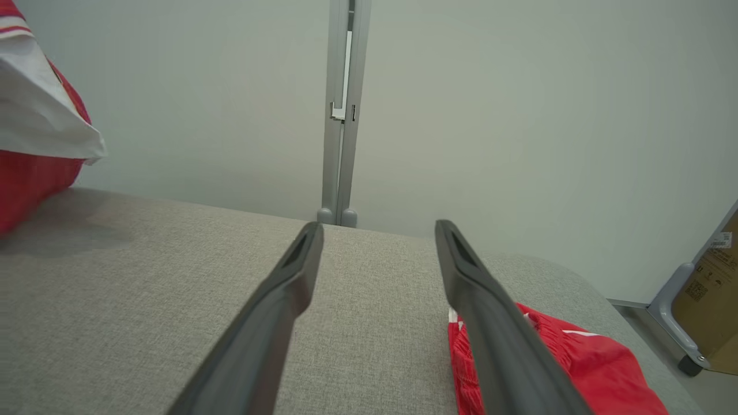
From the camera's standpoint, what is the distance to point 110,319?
0.724 ft

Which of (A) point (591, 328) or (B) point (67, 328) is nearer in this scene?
(B) point (67, 328)

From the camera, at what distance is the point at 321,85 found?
49.1cm

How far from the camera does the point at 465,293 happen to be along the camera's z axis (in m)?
0.082

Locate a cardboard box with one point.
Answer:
(709, 299)

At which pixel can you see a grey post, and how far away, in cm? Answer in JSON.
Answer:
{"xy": [340, 115], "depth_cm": 51.7}

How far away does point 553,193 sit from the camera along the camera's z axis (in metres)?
0.586

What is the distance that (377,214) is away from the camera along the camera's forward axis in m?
0.624

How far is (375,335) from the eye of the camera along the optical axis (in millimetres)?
247

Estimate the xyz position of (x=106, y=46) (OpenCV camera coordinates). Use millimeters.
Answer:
(-453, -277, 467)

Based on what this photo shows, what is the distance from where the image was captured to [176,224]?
0.352 metres

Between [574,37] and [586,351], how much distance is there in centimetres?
49.5

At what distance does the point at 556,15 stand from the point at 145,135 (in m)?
0.764

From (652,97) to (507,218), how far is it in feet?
1.091

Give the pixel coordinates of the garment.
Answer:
[34, 167]

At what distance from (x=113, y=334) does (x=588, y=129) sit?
0.726 m

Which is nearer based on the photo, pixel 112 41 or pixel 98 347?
pixel 98 347

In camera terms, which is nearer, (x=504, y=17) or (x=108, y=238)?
(x=108, y=238)

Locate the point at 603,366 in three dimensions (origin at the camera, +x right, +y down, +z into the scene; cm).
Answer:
(19.3, 13.2, 22.1)

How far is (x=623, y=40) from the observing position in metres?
0.445
